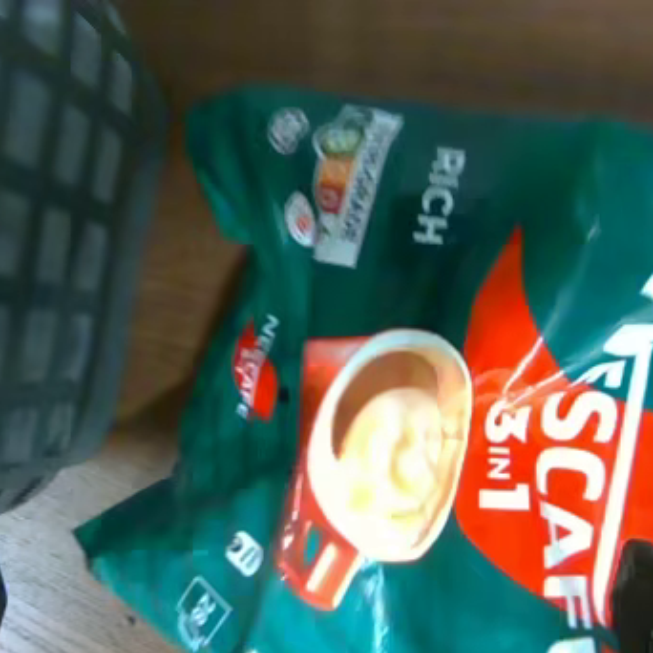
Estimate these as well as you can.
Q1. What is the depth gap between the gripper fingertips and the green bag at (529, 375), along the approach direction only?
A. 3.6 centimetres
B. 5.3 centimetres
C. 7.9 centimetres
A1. C

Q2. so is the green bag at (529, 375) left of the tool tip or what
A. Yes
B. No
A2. B

